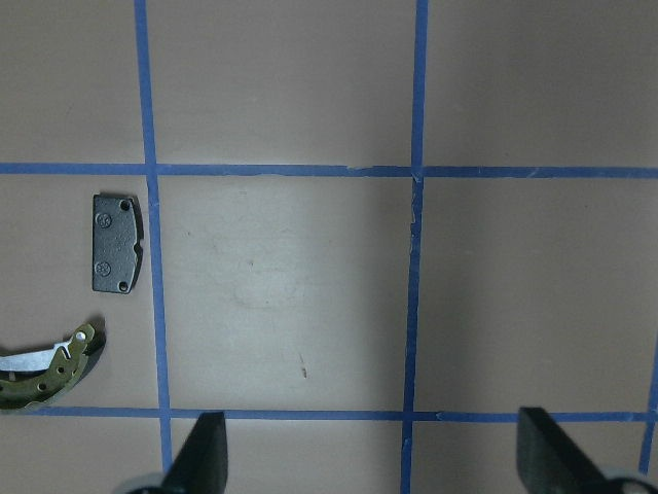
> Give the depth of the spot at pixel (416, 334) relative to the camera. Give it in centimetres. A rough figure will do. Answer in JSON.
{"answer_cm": 46}
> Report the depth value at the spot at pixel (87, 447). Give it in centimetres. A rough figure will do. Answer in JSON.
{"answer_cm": 48}
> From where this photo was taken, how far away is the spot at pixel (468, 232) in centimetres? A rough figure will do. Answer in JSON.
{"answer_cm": 44}
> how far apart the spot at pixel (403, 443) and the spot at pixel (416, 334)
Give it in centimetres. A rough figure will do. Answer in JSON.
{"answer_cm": 11}
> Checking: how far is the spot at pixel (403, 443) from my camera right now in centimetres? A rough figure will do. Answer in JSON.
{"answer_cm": 48}
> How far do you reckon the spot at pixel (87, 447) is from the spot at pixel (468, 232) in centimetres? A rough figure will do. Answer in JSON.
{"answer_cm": 43}
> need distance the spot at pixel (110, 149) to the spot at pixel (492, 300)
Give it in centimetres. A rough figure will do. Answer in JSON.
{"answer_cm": 38}
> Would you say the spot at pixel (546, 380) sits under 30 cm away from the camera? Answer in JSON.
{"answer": false}
